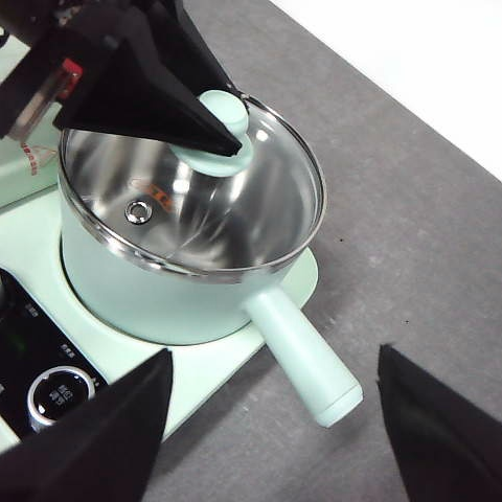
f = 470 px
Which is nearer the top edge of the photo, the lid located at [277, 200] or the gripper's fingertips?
The lid located at [277, 200] is nearer the top of the photo than the gripper's fingertips.
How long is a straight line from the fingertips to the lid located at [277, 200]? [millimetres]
I'd put it at 203 millimetres.
